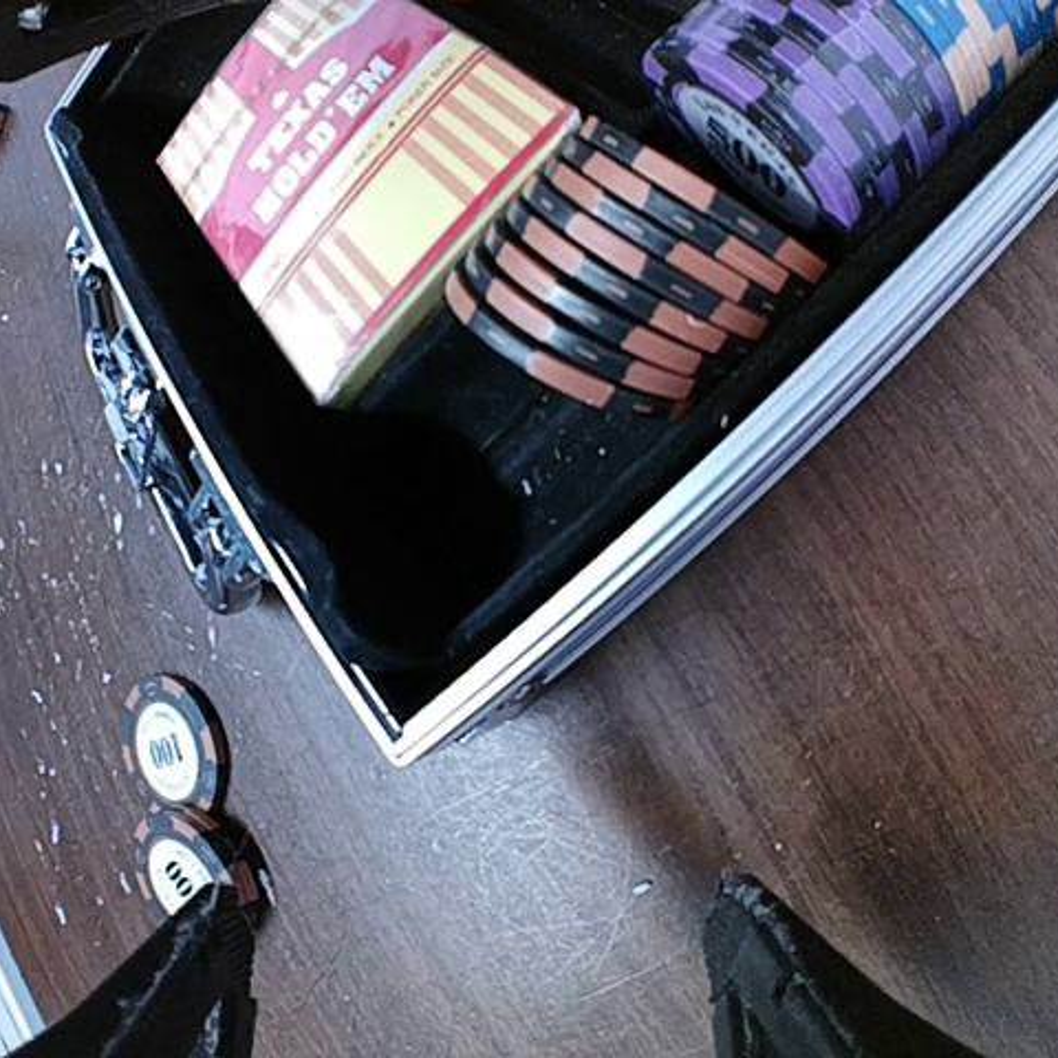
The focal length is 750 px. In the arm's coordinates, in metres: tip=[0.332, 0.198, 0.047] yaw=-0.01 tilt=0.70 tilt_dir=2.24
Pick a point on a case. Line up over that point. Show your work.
Case: at (459, 530)
Going straight down, the gripper lands at: (575, 848)
Gap right in the image ≈ -0.018 m
Gap up in the image ≈ 0.057 m
Image right, in the arm's axes = (cos(yaw), sin(yaw)) = (cos(-0.01), sin(-0.01)) = (1.000, -0.010)
Image up, in the arm's axes = (-sin(yaw), cos(yaw)) = (0.010, 1.000)
Move = gap right × image right + gap up × image up = -0.018 × (1.000, -0.010) + 0.057 × (0.010, 1.000) = (-0.017, 0.057) m
New position = tip + move = (0.332, 0.198) + (-0.017, 0.057) = (0.315, 0.255) m
Length of the move = √((-0.017)² + 0.057²) = 0.059 m
Already lined up (within 0.02 m)? 0.059 ≥ 0.02, so no
